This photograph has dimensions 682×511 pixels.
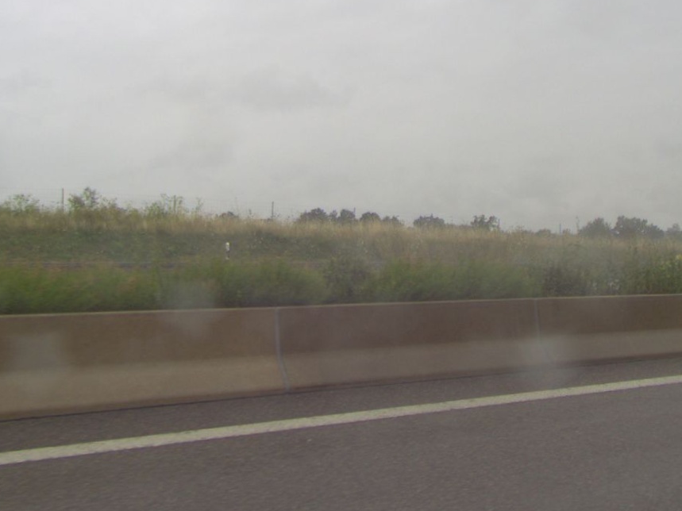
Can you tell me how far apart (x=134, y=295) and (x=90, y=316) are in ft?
1.67

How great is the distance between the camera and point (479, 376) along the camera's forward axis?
882 centimetres

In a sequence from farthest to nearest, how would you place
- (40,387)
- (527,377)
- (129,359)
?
1. (527,377)
2. (129,359)
3. (40,387)

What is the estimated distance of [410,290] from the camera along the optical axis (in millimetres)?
8876

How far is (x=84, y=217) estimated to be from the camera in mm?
29308

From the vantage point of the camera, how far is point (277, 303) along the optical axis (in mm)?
7959

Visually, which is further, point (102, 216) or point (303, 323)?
point (102, 216)

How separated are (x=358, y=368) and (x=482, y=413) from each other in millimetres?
1479

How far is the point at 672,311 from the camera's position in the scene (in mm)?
11092

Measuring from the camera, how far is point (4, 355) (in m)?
6.44

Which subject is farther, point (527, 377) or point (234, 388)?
point (527, 377)

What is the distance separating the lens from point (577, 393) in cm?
803

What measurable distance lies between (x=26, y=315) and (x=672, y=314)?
8452 mm

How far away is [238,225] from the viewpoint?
32534 millimetres

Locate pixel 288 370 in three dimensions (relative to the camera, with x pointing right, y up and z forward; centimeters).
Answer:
(-52, -109, 772)

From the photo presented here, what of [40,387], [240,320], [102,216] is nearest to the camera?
[40,387]

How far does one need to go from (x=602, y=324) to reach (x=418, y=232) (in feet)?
90.2

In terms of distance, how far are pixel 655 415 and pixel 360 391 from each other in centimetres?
272

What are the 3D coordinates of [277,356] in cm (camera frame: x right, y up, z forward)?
(-63, -95, 772)

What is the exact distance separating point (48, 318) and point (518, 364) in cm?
525

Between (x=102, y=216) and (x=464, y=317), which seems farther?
(x=102, y=216)

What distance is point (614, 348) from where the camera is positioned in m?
10.0

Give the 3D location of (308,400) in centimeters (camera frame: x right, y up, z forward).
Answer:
(-32, -133, 751)
